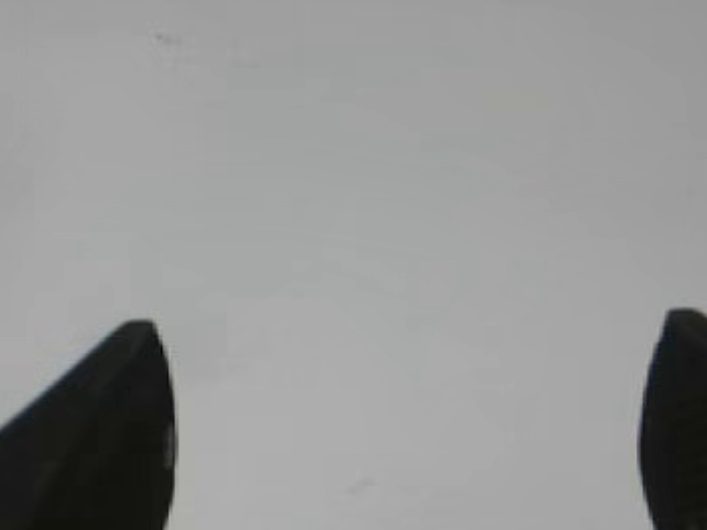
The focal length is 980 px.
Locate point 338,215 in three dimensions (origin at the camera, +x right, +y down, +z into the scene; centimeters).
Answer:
(-0.6, -1.9, 39.0)

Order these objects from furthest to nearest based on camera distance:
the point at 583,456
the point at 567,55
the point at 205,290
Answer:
1. the point at 567,55
2. the point at 205,290
3. the point at 583,456

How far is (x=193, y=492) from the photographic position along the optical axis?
33.2 centimetres

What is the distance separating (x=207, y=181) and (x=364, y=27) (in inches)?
4.31

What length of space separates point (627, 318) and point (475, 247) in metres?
0.06

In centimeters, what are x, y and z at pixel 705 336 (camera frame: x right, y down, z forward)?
(4.1, 0.8, 11.4)

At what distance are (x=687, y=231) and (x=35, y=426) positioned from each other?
32.8 centimetres

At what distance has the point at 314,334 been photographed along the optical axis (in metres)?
0.36

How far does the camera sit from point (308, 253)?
14.97 inches

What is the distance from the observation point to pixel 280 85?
0.43 m

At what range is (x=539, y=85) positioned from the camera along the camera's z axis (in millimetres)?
425

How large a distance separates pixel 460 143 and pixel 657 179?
0.270ft

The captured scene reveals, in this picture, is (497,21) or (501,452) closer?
(501,452)

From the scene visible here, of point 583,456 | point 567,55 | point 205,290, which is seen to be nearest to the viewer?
point 583,456

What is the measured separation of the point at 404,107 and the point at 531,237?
8.5cm

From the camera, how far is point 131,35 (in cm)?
44.9

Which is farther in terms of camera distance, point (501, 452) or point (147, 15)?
point (147, 15)

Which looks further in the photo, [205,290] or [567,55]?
[567,55]

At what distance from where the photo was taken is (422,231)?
15.13 inches

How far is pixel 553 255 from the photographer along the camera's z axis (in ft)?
1.24

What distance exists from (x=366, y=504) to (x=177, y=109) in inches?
7.51

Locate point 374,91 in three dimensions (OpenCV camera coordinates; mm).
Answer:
(9, -76, 426)

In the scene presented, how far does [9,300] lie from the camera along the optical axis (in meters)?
0.38
